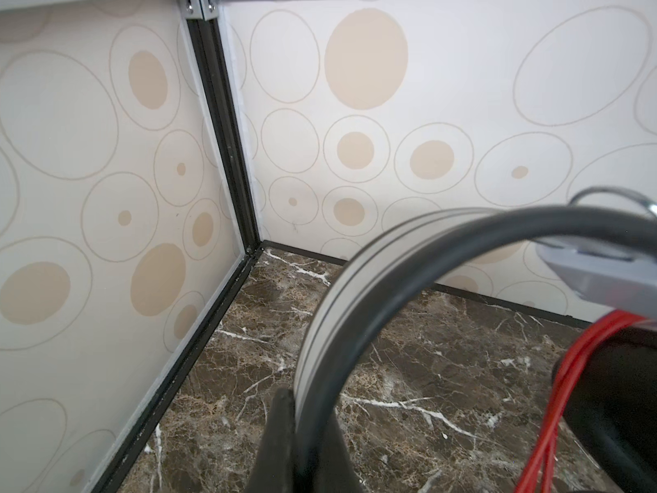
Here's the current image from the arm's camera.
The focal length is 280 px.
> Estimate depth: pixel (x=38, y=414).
approximately 258 mm
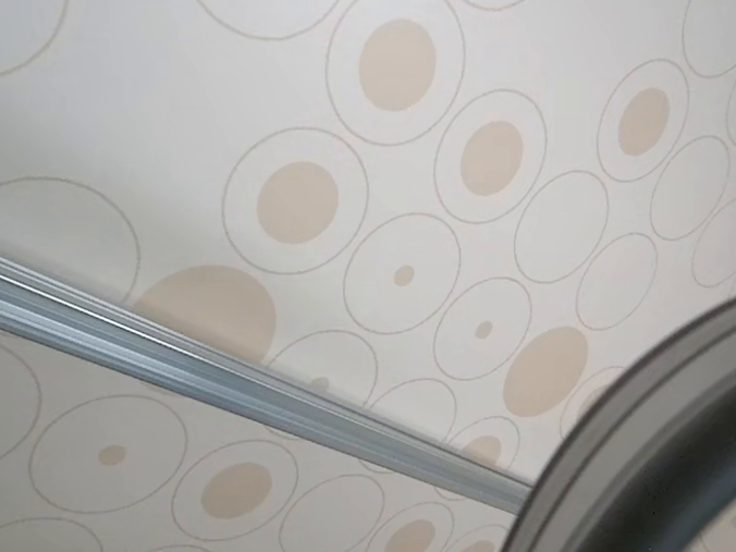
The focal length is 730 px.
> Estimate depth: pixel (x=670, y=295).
approximately 760 mm
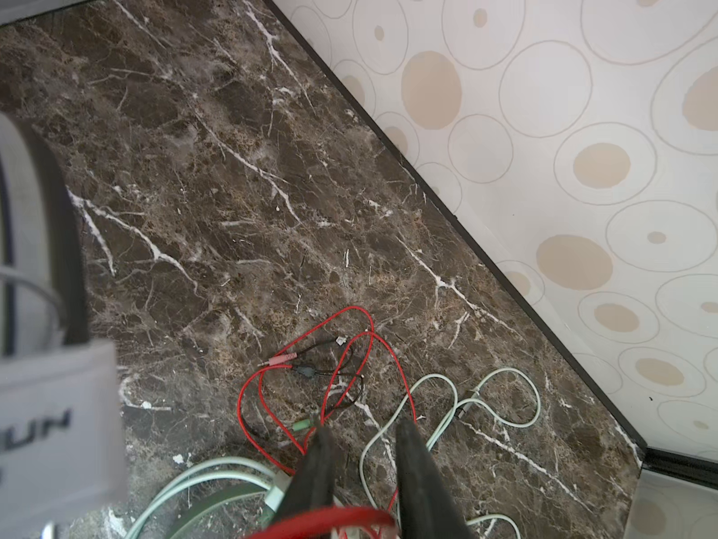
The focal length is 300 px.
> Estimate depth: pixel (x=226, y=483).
approximately 336 mm
